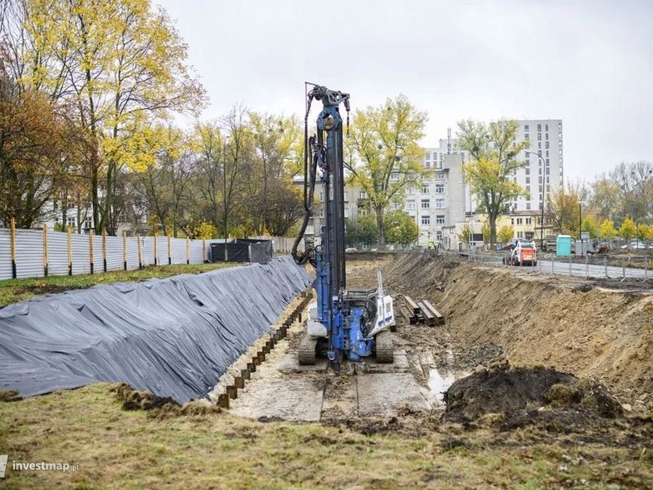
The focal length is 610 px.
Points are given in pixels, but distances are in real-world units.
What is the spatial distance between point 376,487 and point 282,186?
52.5 meters

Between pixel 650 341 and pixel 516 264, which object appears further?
pixel 516 264

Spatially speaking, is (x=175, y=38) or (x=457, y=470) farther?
(x=175, y=38)

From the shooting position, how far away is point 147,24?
2553 centimetres

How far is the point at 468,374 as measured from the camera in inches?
573

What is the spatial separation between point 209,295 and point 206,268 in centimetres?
1077

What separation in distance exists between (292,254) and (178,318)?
330 centimetres

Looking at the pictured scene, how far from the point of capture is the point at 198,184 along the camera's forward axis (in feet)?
172

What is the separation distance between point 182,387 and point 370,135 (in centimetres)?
5261

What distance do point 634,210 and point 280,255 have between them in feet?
163

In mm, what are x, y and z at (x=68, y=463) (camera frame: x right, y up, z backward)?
(-2454, -2081, -5849)

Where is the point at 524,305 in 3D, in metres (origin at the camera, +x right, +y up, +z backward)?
(5.92, -1.82, -18.26)

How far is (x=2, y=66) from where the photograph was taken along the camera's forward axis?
1951 cm

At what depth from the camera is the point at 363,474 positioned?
5872mm

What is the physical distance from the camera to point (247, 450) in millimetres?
6570

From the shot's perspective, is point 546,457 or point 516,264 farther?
point 516,264

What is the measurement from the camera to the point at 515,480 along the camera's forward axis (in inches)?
227

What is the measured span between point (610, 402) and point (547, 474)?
3167 mm

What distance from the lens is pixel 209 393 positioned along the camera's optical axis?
12466 millimetres

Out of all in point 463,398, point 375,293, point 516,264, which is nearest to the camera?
point 463,398

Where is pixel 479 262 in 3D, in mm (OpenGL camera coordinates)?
(8839, -983, -35271)

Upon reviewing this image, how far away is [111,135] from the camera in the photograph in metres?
26.3

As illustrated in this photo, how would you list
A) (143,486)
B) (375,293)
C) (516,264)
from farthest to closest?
(516,264) → (375,293) → (143,486)
